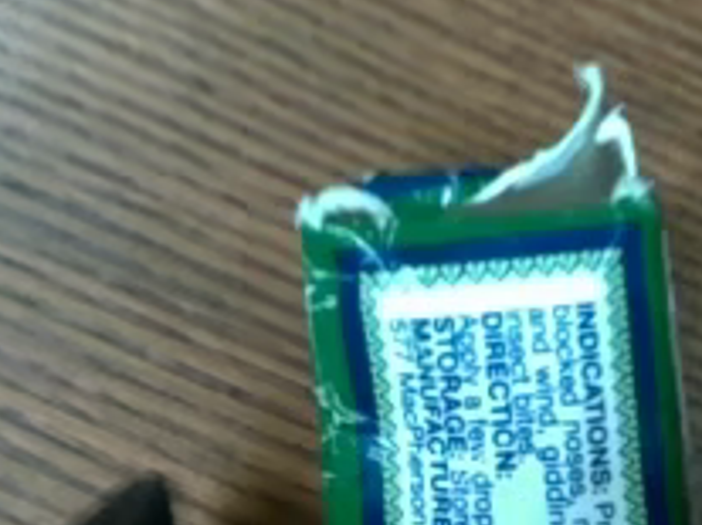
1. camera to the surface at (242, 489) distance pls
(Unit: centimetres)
Roughly 11.2 centimetres.
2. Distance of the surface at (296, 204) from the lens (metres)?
Roughly 0.110 metres.
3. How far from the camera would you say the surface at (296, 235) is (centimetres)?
Roughly 11.0 centimetres.
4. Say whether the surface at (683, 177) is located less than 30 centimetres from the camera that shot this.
Yep.
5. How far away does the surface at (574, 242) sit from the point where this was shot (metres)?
Roughly 0.076 metres.
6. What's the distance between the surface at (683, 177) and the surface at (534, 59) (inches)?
Roughly 0.7 inches.
